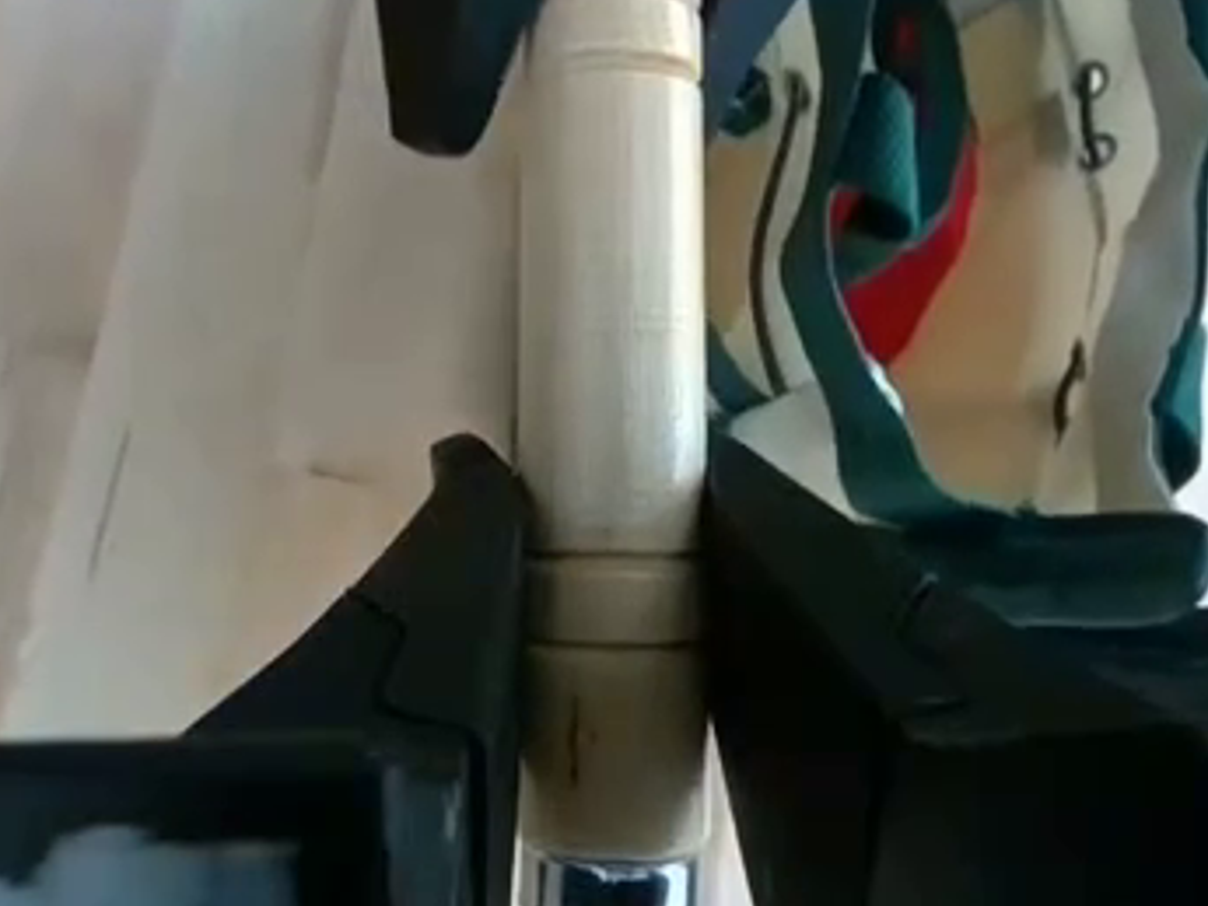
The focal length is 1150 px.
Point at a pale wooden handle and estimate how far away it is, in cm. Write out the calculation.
Position in the image: (611, 446)
Edge pixels: (519, 323), (702, 323)
Span in the image = 702 − 519 = 183 px
True span ≈ 1.6 cm
Depth = focal length × true span ÷ span in the image = 1150 × 1.6 ÷ 183 = 10.1 cm
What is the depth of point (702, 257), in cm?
10.5
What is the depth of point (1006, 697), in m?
0.062
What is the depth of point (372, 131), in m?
0.325
